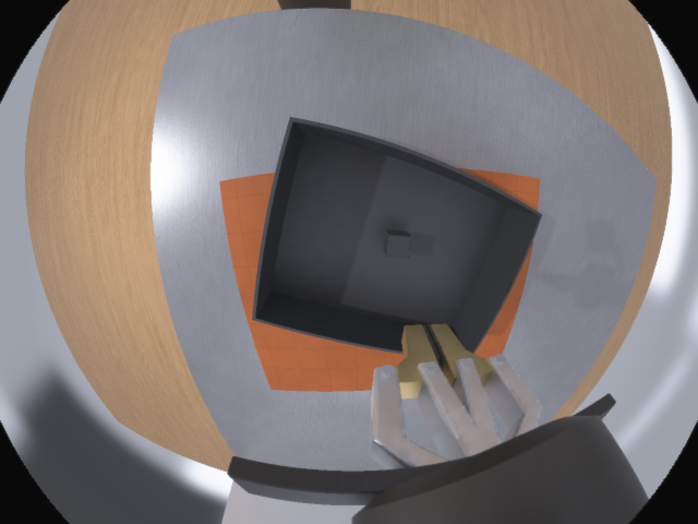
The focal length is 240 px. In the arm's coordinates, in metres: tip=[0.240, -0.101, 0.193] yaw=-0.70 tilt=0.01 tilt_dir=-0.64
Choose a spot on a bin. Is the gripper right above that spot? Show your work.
Bin: at (348, 237)
Going straight down, the gripper lands at: (388, 256)
Error right in the picture ≈ -0.033 m
Error up in the picture ≈ 0.010 m
Picture right, in the arm's axes = (cos(yaw), sin(yaw)) = (cos(-0.70), sin(-0.70)) = (0.765, -0.644)
Picture up, in the arm's axes = (-sin(yaw), cos(yaw)) = (0.644, 0.765)
Move = error right × picture right + error up × picture up = -0.033 × (0.765, -0.644) + 0.010 × (0.644, 0.765) = (-0.019, 0.029) m
Goal = tip + move = (0.240, -0.101) + (-0.019, 0.029) = (0.221, -0.072) m
Distance to move = √((-0.019)² + 0.029²) = 0.035 m
Lined up (within 0.02 m)? 0.035 ≥ 0.02, so no
